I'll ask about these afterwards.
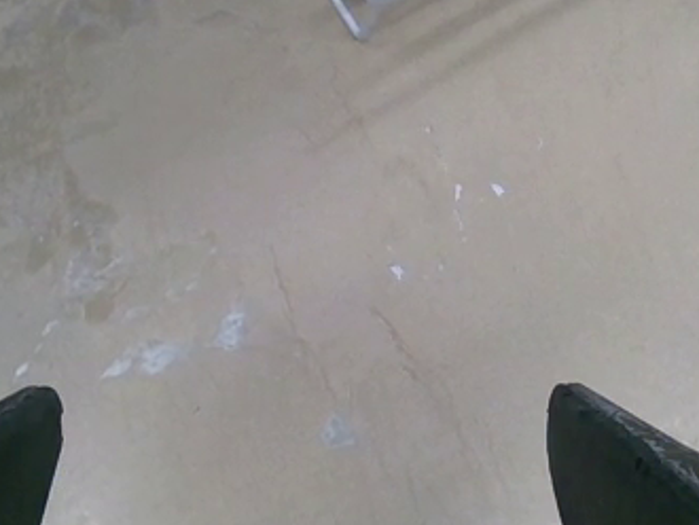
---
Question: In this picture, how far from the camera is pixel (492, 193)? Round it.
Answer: That's 0.43 meters.

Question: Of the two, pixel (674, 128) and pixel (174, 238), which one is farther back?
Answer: Pixel (674, 128) is further.

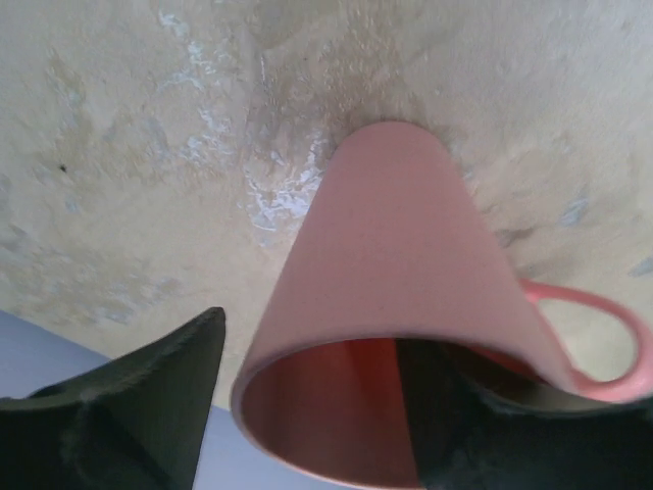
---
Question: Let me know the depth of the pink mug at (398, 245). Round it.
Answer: Its depth is about 0.10 meters.

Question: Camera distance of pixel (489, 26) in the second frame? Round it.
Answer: I'd estimate 0.16 meters.

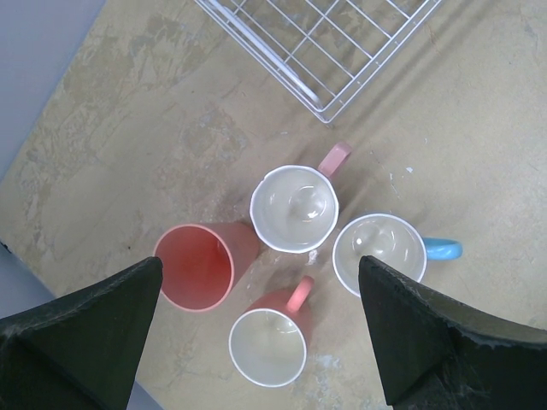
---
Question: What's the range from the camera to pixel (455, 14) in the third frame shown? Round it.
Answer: It's 0.37 meters away.

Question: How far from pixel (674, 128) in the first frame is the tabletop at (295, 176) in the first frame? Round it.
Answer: roughly 0.22 meters

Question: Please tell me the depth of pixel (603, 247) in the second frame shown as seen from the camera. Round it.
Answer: Roughly 0.23 meters.

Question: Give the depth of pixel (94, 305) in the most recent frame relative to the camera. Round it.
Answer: Approximately 0.09 meters.

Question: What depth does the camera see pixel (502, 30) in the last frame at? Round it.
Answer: It's about 0.36 meters away.

